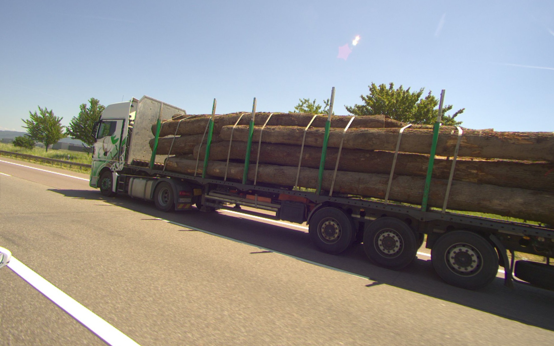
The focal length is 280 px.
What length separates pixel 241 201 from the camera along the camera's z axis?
7888mm

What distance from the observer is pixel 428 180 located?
18.8ft

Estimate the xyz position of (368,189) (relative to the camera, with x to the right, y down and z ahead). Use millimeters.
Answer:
(1969, 188, 6214)

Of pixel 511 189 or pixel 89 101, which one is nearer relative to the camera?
pixel 511 189

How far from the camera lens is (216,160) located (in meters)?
8.65

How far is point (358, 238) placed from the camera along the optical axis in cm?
626

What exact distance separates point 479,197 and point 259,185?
18.5ft

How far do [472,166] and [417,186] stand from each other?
41.8 inches

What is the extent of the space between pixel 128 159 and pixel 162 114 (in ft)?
6.75

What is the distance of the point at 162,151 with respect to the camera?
10650mm

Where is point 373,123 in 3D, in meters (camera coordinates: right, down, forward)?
(2.21, -1.28, 6.60)

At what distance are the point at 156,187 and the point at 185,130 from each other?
2122mm

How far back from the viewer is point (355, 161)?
21.4 ft

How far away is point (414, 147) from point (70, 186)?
14.3m

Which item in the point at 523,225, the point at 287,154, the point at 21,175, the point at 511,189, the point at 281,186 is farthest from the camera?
the point at 21,175

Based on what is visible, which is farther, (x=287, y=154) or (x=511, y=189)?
(x=287, y=154)

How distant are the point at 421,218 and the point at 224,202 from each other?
199 inches

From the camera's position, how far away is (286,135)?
23.8 ft

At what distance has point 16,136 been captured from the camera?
48.8 m

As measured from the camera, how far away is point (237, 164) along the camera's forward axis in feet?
26.8

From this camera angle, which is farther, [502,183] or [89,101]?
[89,101]

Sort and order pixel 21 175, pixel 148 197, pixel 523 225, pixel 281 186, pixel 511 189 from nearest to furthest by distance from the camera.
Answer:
1. pixel 511 189
2. pixel 523 225
3. pixel 281 186
4. pixel 148 197
5. pixel 21 175

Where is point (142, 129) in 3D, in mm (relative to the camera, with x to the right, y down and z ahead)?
(-4917, -1780, 10278)
